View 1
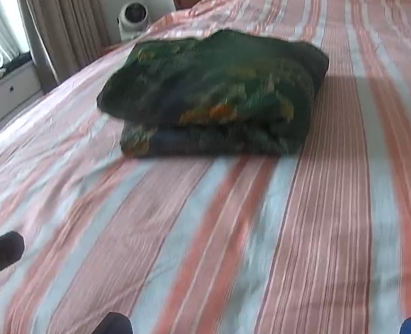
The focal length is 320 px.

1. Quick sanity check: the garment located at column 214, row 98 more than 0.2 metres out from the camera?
Yes
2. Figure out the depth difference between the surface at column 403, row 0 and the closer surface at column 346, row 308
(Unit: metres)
The camera's distance to the surface at column 403, row 0 is greater than its distance to the surface at column 346, row 308 by 1.053 metres.
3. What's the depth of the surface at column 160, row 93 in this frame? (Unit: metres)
Measured from the camera, the surface at column 160, row 93 is 0.394 metres away.
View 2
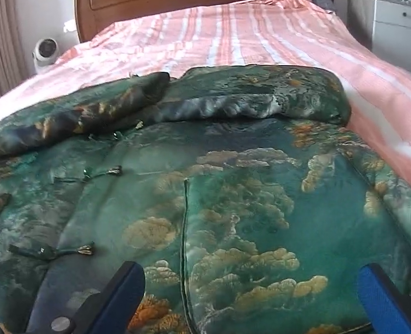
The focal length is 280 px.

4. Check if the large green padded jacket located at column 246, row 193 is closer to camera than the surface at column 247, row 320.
No
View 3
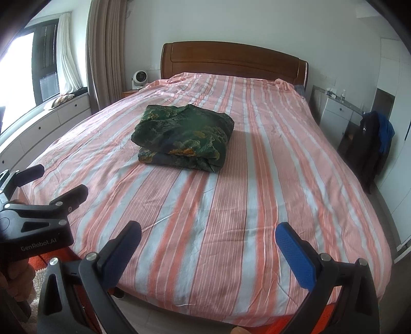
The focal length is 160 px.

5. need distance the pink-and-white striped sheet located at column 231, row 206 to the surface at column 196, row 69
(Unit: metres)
The vector from the pink-and-white striped sheet located at column 231, row 206 to the surface at column 196, row 69 has a length of 1.826 metres.
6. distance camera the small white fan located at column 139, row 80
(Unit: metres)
The distance between the camera and the small white fan located at column 139, row 80 comes out to 1.639 metres.
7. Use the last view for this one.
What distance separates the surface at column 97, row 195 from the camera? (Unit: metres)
The surface at column 97, row 195 has a depth from the camera of 0.345 metres.
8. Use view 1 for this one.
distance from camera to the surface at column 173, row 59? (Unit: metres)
The photo places the surface at column 173, row 59 at a depth of 0.426 metres.
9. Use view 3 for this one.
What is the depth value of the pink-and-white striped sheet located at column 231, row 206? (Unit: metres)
The pink-and-white striped sheet located at column 231, row 206 appears at a camera distance of 0.351 metres.
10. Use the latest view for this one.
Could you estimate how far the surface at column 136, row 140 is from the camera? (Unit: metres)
The surface at column 136, row 140 has a depth from the camera of 0.400 metres.
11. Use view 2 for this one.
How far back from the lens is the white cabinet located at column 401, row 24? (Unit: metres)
Seen from the camera, the white cabinet located at column 401, row 24 lies at a depth of 1.297 metres.
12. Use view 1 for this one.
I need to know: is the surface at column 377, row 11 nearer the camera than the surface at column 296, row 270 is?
No
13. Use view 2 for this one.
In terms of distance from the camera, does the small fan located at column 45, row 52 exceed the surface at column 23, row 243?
Yes
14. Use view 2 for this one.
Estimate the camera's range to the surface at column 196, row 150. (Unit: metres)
The surface at column 196, row 150 appears at a camera distance of 0.269 metres.
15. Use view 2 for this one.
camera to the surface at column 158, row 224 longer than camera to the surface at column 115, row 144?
No
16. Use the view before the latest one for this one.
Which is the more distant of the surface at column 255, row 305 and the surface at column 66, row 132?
Between the surface at column 255, row 305 and the surface at column 66, row 132, the object deeper in the scene is the surface at column 66, row 132.
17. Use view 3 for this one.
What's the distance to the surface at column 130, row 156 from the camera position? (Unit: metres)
By my estimate, the surface at column 130, row 156 is 0.484 metres from the camera.
